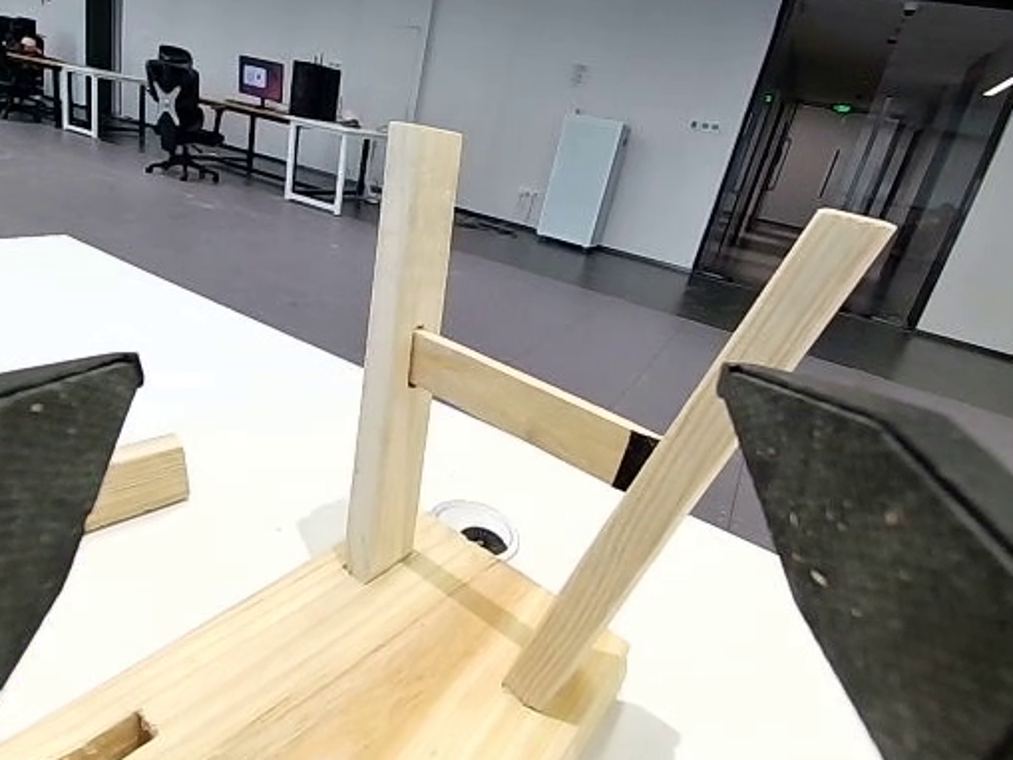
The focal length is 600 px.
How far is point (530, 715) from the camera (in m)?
0.246
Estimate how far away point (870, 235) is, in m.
0.179
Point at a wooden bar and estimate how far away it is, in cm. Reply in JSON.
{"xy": [607, 446], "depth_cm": 23.4}
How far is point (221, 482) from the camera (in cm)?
37.4
